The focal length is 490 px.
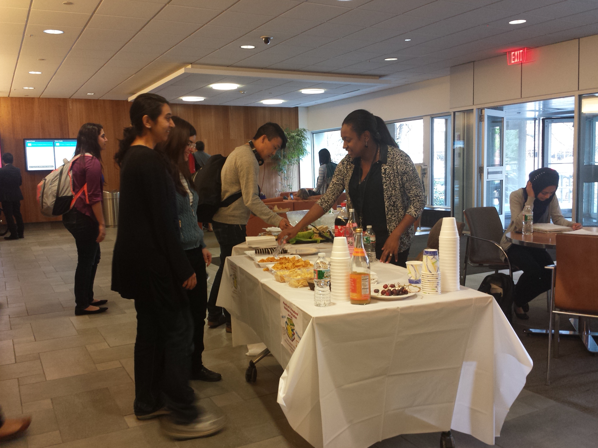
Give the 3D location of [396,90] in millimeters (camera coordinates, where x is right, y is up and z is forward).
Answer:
(2176, 2983, 11008)

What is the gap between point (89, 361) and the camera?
11.4 feet

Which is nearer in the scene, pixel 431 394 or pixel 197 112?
pixel 431 394

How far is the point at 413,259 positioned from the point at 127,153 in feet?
14.4

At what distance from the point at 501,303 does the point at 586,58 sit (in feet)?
16.1

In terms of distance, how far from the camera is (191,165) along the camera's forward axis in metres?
7.14

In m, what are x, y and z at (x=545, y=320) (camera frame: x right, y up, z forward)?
(2.05, -0.80, 4.12)

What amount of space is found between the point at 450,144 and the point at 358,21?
5.08 m

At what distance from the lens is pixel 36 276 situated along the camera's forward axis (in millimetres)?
6422

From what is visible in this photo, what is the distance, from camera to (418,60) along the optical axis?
819cm

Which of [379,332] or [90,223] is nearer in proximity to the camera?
[379,332]

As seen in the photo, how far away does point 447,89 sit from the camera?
9781 mm

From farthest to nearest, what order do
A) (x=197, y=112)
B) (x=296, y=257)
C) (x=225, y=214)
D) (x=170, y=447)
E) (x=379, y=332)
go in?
(x=197, y=112) → (x=225, y=214) → (x=296, y=257) → (x=170, y=447) → (x=379, y=332)

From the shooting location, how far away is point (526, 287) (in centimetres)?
398

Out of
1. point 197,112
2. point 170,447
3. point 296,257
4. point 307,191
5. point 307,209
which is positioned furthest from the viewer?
point 197,112

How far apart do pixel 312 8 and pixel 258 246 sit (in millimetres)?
3250

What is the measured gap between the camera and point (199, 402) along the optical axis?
274cm

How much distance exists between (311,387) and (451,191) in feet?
26.2

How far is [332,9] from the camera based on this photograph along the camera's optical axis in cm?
538

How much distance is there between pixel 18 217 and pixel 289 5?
792 cm

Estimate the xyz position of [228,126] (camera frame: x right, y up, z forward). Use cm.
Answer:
(-189, 263, 1328)

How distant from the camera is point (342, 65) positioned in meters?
8.59

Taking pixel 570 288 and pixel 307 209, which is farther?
pixel 307 209
